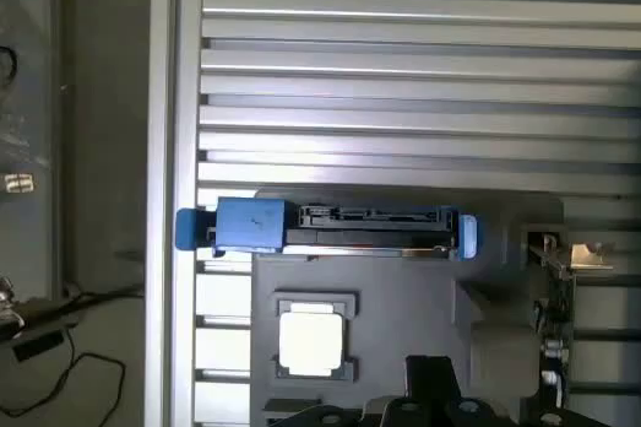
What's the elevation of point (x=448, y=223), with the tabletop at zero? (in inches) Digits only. 6.2
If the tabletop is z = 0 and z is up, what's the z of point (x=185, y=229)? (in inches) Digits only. 6.6
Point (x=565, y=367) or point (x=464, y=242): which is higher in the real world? point (x=464, y=242)
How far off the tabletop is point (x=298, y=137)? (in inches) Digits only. 0.0
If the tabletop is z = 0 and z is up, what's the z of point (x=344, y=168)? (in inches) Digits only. 0.0
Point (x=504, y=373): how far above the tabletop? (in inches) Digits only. 5.8
